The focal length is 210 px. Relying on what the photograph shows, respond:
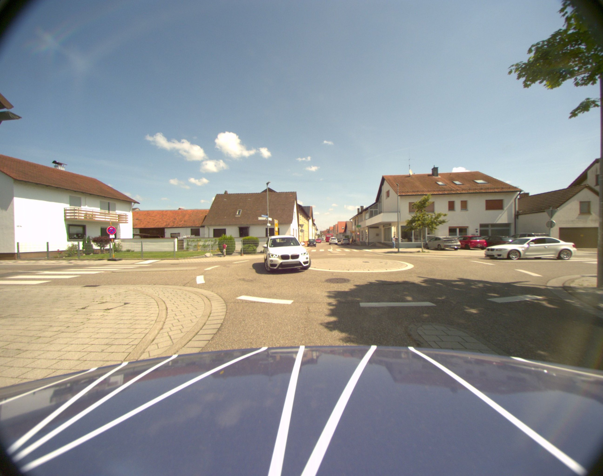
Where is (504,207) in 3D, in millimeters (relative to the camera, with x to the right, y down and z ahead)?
(23912, -3904, 25150)

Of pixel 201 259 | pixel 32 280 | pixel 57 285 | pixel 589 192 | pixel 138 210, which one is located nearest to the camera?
pixel 57 285

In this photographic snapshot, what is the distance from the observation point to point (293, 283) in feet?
24.6

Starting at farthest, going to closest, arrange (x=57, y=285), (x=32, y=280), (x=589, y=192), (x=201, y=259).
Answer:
(x=589, y=192), (x=201, y=259), (x=32, y=280), (x=57, y=285)

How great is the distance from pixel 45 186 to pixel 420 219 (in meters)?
31.7

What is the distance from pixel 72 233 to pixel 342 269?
25606 mm

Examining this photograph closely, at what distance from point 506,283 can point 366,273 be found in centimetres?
476

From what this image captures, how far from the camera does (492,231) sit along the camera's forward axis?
25.7 m

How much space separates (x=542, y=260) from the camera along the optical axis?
1267cm

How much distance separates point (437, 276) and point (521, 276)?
3.63 meters

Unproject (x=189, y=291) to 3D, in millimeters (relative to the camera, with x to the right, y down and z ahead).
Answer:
(-3740, 1682, 7022)

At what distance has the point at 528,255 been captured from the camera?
41.9 feet

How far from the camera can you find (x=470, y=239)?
21.8 m

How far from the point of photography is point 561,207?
2114 centimetres

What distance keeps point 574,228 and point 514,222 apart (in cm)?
453

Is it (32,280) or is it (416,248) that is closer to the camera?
(32,280)

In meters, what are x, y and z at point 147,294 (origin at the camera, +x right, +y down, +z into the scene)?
(-4.87, 1.69, 6.66)

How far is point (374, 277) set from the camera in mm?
8297

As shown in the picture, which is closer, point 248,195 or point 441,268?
point 441,268

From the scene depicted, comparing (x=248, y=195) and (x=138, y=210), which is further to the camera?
(x=138, y=210)

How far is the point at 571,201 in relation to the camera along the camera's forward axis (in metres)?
21.0

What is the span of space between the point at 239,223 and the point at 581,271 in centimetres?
2775

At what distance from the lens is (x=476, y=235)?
25.5 m
